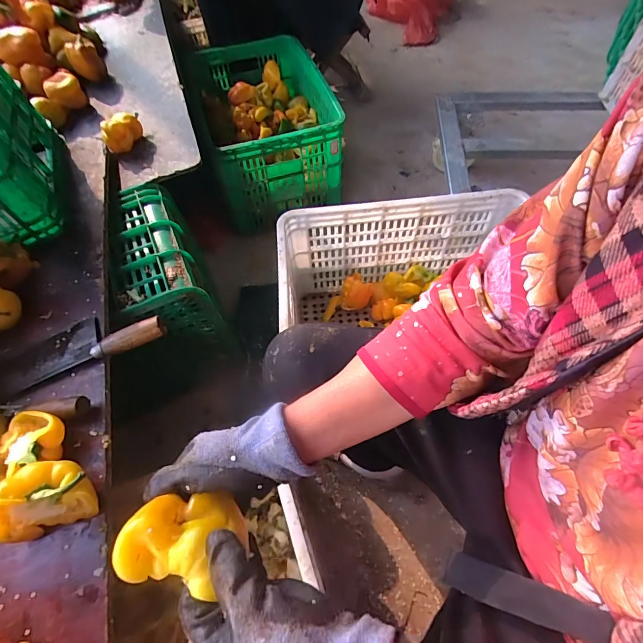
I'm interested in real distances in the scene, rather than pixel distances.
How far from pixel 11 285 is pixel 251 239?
62.3cm

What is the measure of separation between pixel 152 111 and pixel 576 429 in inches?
37.92

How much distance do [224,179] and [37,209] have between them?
0.494 meters

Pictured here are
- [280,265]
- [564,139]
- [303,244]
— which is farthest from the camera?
[564,139]

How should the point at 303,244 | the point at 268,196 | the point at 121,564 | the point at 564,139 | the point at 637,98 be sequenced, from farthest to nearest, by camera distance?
1. the point at 564,139
2. the point at 268,196
3. the point at 303,244
4. the point at 121,564
5. the point at 637,98

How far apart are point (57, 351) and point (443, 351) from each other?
1.748 feet

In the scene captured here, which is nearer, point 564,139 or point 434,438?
point 434,438

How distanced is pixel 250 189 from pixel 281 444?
0.921 m

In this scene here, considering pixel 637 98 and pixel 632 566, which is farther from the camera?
pixel 632 566

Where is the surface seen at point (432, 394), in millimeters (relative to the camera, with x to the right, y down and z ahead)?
(97, 64, 330)

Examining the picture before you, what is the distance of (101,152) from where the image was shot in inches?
29.20

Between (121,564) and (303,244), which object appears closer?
(121,564)

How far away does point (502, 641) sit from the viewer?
35.0 cm

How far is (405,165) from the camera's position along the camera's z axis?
4.589ft

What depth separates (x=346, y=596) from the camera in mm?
681

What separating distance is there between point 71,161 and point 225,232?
399 millimetres

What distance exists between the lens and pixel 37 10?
0.825m

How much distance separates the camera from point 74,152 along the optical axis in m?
0.770

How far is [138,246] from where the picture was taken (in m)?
0.684

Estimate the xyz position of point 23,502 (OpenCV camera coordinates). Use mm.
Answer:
(-306, 186, 386)

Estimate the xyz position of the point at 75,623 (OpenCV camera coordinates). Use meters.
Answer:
(-0.252, 0.310, 0.387)

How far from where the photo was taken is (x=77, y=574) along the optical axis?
0.409 metres

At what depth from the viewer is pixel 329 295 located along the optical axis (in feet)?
3.374
